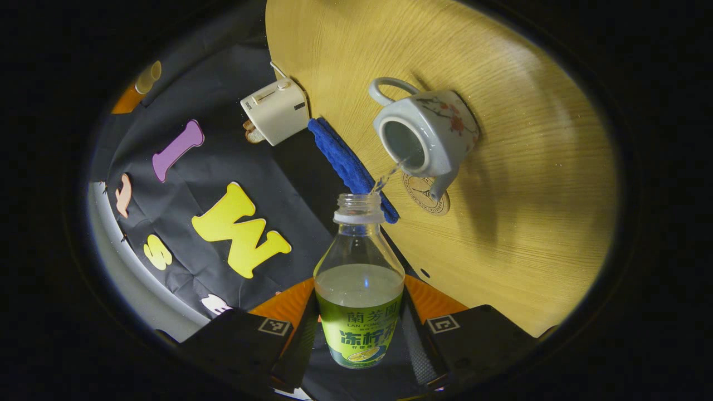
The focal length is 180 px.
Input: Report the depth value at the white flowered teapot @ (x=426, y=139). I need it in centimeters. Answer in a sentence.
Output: The scene depth at the white flowered teapot @ (x=426, y=139) is 8.3 cm.
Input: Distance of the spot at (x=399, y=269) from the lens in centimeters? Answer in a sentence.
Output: The spot at (x=399, y=269) lies at roughly 10.4 cm from the camera.
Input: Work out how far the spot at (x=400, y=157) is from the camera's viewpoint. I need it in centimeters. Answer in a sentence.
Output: Seen from the camera, the spot at (x=400, y=157) lies at a depth of 11.5 cm.
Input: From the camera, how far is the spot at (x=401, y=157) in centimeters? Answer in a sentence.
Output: The camera is separated from the spot at (x=401, y=157) by 11.4 cm.
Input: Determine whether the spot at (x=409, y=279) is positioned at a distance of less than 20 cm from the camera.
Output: yes
